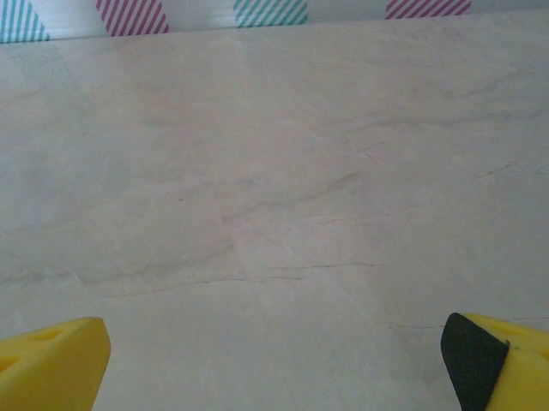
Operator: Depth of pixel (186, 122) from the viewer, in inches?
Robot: Roughly 11.4 in
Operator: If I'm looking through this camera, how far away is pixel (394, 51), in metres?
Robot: Roughly 0.323 m
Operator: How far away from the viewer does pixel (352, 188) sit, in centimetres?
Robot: Roughly 21.8 cm
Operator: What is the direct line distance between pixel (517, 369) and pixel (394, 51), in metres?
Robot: Roughly 0.323 m
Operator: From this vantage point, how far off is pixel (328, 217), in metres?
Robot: Roughly 0.206 m
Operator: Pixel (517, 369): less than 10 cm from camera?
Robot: Yes
